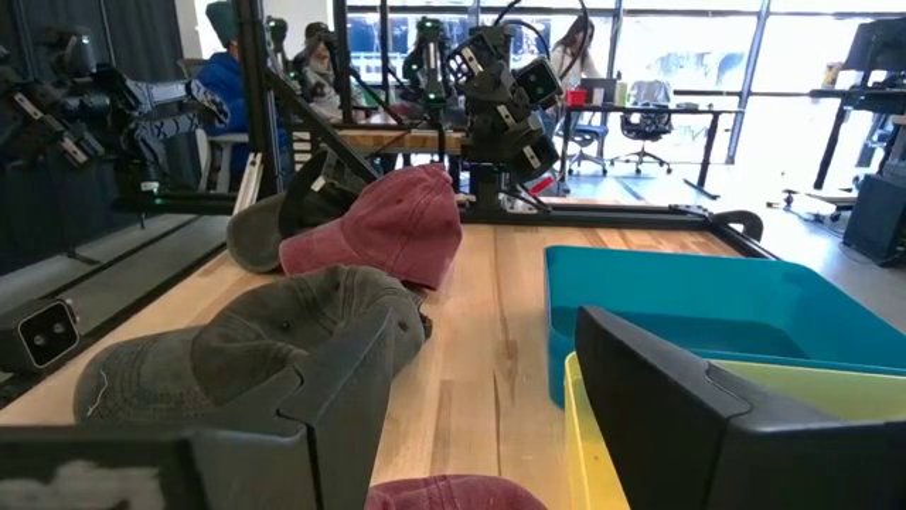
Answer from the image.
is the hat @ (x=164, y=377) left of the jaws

Yes.

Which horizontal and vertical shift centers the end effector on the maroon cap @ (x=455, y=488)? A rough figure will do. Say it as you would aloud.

One centimetre left; thirteen centimetres down.

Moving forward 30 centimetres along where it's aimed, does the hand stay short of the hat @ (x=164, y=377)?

No.

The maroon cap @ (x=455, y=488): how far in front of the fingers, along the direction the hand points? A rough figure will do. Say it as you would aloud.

Seven centimetres.

